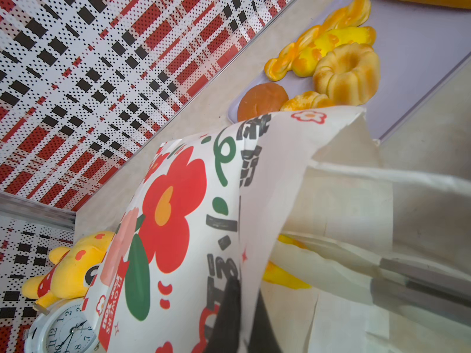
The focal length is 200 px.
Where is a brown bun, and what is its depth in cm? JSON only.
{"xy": [264, 99], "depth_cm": 31.7}
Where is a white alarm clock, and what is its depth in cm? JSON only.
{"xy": [59, 332], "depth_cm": 28.6}
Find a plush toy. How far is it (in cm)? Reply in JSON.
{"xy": [65, 283], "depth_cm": 30.3}
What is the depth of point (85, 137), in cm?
50.3
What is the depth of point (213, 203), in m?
0.121
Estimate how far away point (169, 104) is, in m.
0.562
